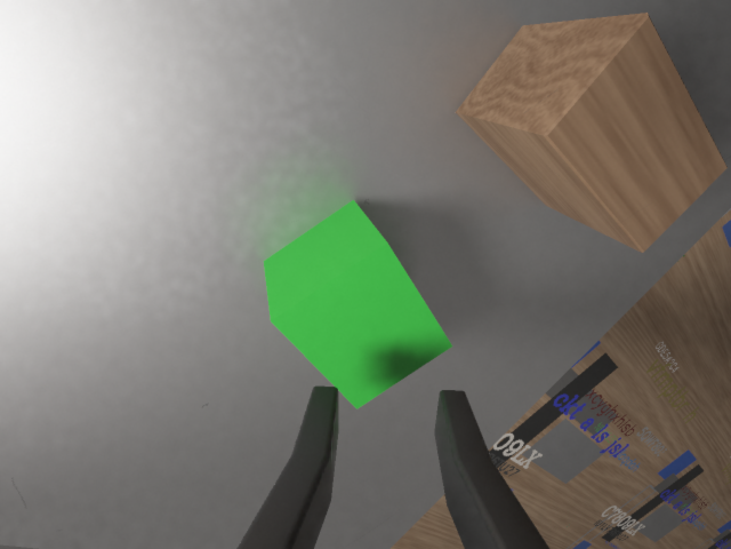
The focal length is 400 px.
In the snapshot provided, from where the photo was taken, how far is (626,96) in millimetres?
113

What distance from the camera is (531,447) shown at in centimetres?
29.0

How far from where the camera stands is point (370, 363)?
149mm

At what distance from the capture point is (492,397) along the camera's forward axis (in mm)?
250

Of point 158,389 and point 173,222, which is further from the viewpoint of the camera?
point 158,389

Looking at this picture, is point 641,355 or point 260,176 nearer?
point 260,176

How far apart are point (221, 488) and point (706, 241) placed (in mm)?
315

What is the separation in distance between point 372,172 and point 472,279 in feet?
0.256

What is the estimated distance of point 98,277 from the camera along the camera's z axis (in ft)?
0.496

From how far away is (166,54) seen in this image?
125 millimetres

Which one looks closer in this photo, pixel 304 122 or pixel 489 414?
pixel 304 122

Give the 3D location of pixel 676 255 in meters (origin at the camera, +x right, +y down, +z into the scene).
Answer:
(0.182, -0.011, 0.234)

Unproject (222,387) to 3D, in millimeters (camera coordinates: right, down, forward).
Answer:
(-68, 54, 190)

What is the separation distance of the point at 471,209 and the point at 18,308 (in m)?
0.185

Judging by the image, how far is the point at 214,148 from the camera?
141mm

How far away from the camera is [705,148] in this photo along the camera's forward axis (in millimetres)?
129

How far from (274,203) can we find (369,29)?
70 millimetres

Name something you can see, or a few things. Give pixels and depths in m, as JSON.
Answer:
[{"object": "block", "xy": [351, 307], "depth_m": 0.135}]
